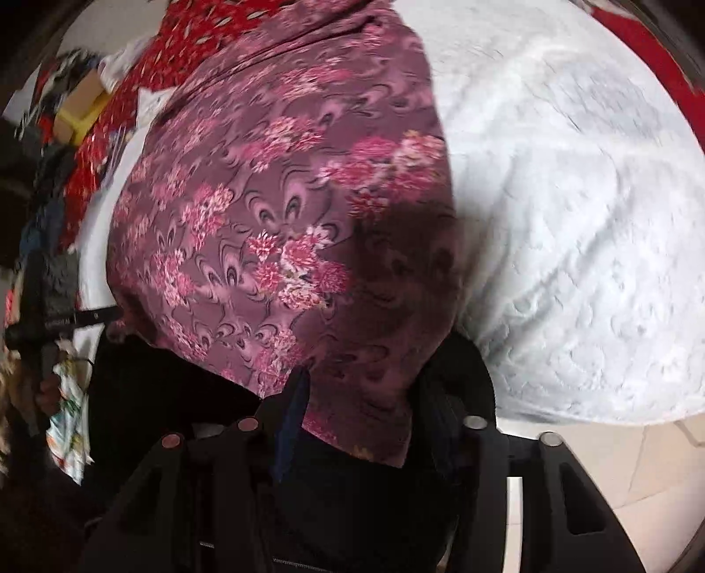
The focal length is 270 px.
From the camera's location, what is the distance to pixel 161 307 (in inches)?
8.87

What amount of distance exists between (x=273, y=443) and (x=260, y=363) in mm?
108

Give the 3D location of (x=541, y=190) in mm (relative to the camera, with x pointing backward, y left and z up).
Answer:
(-107, -94, 56)

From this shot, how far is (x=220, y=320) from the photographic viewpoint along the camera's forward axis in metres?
0.187

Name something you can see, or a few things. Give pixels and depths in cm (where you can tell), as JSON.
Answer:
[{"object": "bedspread", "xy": [573, 221], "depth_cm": 10.1}, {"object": "printed cloth", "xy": [66, 419]}, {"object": "red patterned fabric", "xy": [185, 44]}]

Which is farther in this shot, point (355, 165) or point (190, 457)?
point (355, 165)

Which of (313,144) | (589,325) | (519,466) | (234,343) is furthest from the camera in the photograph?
(234,343)

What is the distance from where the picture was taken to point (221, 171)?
18.3cm

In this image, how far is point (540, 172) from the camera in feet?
0.350

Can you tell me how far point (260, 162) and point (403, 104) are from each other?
0.344 ft

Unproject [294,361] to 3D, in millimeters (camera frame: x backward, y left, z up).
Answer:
(-155, 37, -37)

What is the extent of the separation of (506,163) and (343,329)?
0.124 m

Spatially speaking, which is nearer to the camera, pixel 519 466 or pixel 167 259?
pixel 519 466

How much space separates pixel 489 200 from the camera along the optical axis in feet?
0.400

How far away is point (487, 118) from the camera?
11.8cm

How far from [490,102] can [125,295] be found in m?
0.417

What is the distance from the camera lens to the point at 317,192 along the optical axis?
0.477ft

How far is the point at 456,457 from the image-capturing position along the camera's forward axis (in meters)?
0.069
